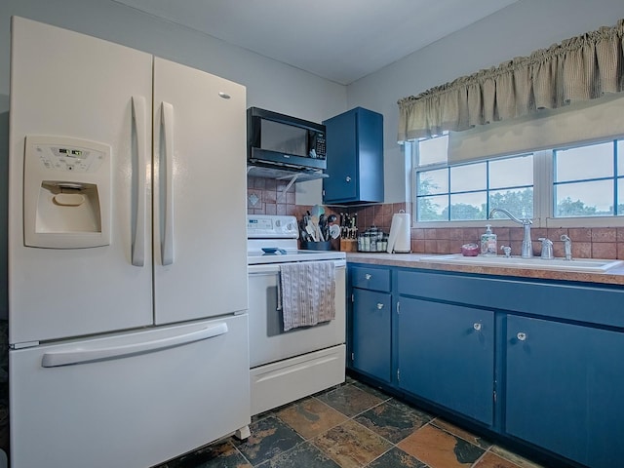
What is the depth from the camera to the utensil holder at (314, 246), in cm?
264.2
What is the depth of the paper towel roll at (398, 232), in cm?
256.8
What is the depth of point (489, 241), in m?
2.117
